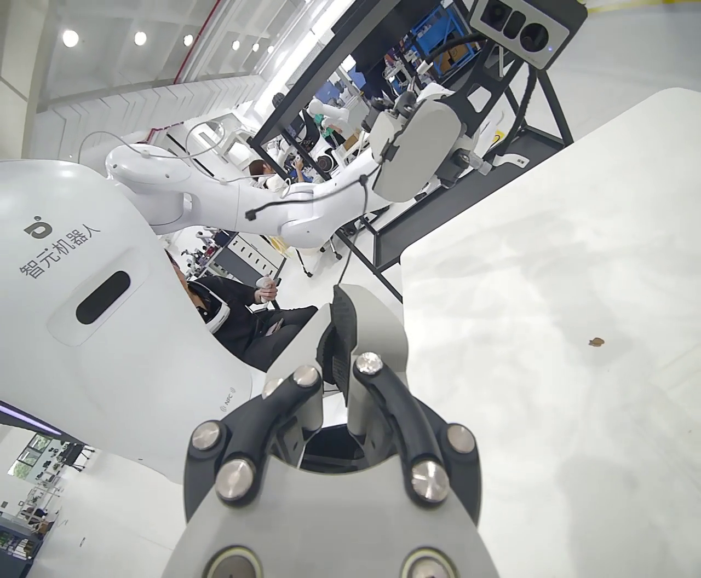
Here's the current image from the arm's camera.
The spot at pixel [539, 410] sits 0.272 metres from the camera.
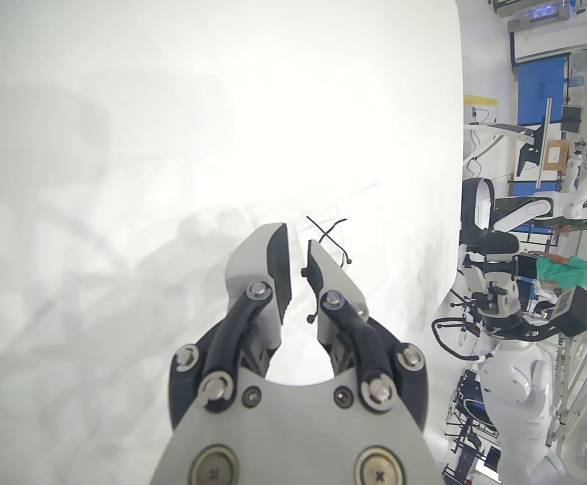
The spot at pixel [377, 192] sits 0.255 metres from the camera.
